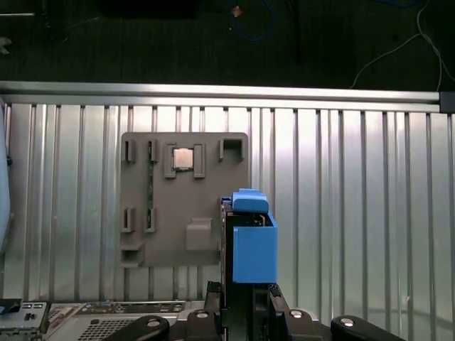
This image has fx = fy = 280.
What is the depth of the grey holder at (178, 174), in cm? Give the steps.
Actual size ≈ 21.4 cm
Edges: (184, 133), (184, 265)
Size in the image = 265 − 133 = 132 px
Depth = focal length × actual size / size in the image = 280 × 21.4 / 132 = 45.4 cm
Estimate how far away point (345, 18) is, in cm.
135.7
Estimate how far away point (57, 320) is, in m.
0.377
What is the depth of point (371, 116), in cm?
48.5
